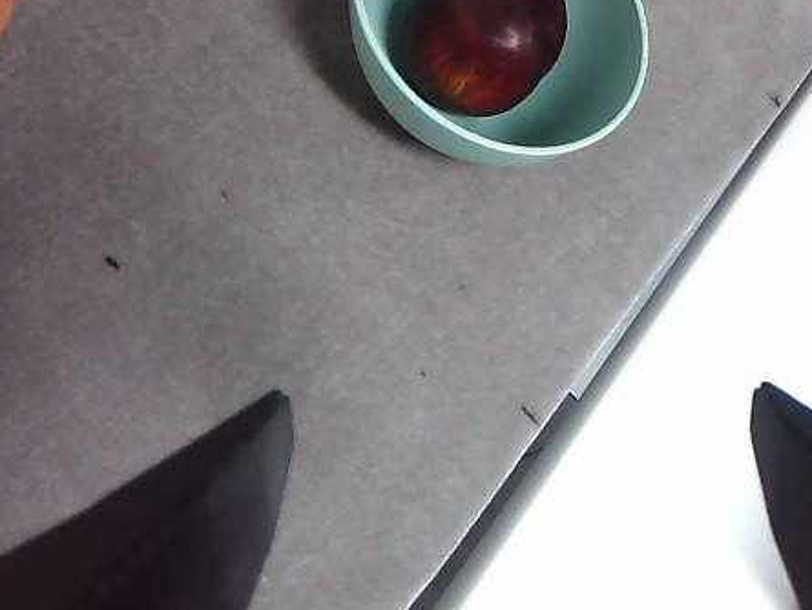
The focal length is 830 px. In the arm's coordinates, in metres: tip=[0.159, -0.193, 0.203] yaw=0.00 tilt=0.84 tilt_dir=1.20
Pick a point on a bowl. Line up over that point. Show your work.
Bowl: pixel (599, 46)
Where the gripper would land: (324, 504)
Gap right in the picture: about 0.090 m
Gap up in the picture: about 0.182 m
Picture right, in the arm's axes = (cos(yaw), sin(yaw)) = (cos(0.00), sin(0.00)) = (1.000, 0.000)
Picture up, in the arm's axes = (-sin(yaw), cos(yaw)) = (0.000, 1.000)
Move = gap right * picture right + gap up * picture up = 0.090 * (1.000, 0.000) + 0.182 * (0.000, 1.000) = (0.090, 0.182) m
Target = tip + move = (0.159, -0.193) + (0.090, 0.182) = (0.249, -0.011) m
Length of the move = sqrt(0.090^2 + 0.182^2) = 0.203 m
Already lined up (within 0.02 m)? 0.203 >= 0.02, so no
